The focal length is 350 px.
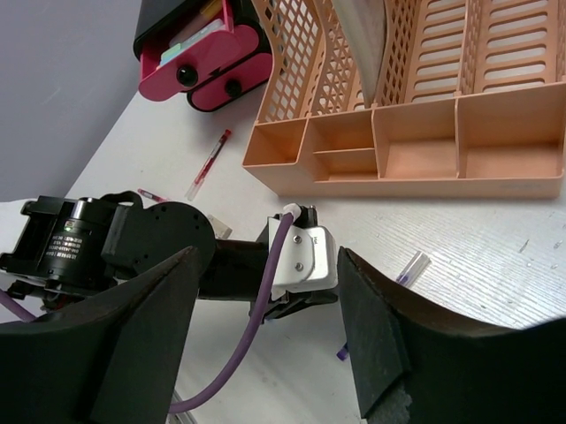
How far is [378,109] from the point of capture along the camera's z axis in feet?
1.182

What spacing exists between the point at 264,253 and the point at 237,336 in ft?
0.624

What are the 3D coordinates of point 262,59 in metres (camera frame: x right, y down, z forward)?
(-0.036, -0.266, 0.581)

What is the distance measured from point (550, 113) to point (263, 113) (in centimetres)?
31.3

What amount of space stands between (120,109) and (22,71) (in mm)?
220

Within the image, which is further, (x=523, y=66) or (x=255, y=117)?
(x=255, y=117)

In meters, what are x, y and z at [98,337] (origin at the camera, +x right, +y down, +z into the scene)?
(-0.037, 0.024, 0.069)

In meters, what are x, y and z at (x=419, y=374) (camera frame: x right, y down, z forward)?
(0.026, 0.030, 0.064)

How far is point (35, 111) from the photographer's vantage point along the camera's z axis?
31.73 inches

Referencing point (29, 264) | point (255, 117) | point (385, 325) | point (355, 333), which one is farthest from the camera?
point (255, 117)

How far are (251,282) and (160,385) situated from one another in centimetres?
19.7

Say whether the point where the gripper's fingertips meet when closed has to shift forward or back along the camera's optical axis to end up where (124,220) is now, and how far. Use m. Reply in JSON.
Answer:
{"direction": "forward", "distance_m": 0.076}

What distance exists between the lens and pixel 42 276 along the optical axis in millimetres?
253

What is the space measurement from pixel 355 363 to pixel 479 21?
1.580 ft

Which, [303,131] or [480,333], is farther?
[303,131]

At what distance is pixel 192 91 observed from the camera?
62.0 cm

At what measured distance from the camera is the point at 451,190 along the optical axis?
35.8 cm

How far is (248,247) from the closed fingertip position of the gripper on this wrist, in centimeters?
16.1

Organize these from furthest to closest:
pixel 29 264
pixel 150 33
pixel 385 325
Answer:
pixel 150 33
pixel 29 264
pixel 385 325

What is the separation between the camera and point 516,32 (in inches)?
15.80

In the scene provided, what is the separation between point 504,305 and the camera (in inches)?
12.24

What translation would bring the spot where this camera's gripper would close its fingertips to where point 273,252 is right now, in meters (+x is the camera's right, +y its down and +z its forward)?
(0.000, 0.007, 0.088)

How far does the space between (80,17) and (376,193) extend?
81.9 centimetres

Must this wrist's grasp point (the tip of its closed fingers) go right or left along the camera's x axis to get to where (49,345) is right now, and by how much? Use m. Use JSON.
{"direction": "left", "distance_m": 0.031}

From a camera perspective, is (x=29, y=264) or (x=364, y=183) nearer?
(x=29, y=264)

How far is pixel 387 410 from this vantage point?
0.274 ft

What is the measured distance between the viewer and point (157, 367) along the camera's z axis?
0.334 ft
